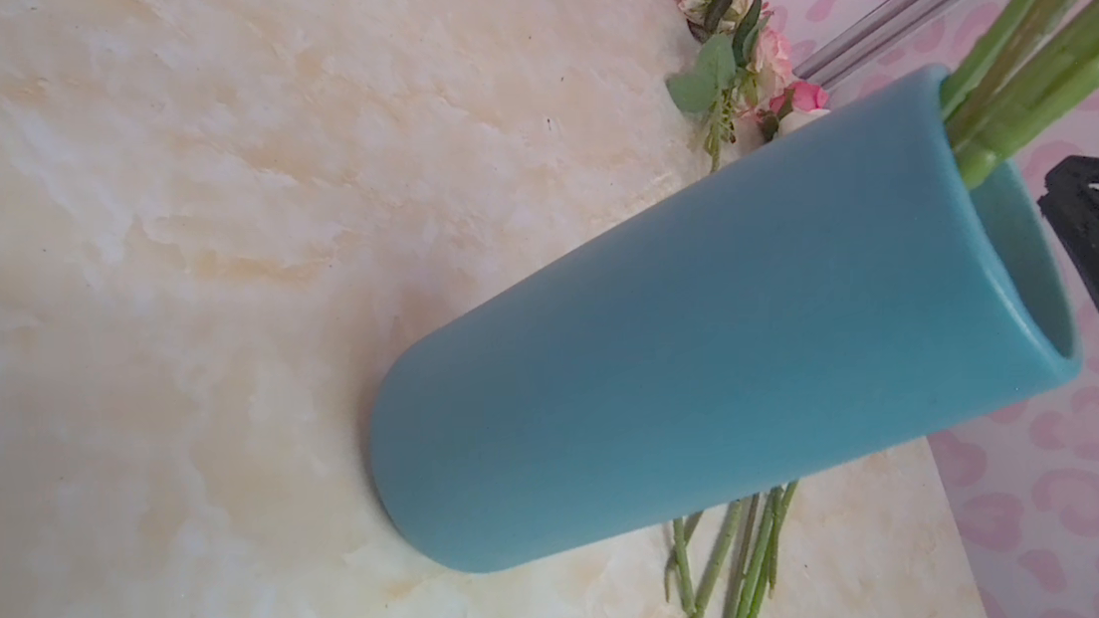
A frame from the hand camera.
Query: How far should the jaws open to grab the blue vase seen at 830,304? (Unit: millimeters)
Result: 78
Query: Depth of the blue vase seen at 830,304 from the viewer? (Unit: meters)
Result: 0.143
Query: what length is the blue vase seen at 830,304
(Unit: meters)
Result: 0.222
